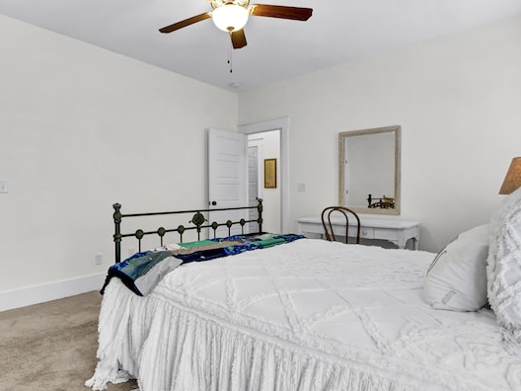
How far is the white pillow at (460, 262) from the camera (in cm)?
106.2
